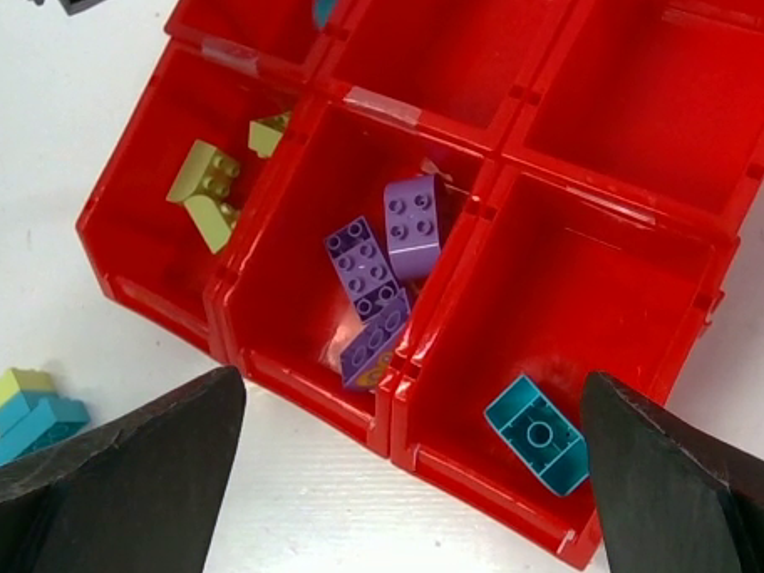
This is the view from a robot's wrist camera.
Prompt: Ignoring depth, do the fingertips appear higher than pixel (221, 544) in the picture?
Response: Yep.

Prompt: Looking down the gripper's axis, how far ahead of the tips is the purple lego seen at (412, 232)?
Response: Estimated 20 cm.

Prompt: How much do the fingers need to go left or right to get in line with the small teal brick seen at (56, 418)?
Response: 26 cm to the left to line up with the small teal brick seen at (56, 418).

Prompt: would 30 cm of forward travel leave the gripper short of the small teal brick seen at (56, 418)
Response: Nope.

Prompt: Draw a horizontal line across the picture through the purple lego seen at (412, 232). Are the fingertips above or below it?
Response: The fingertips appear below the purple lego seen at (412, 232) in the picture.

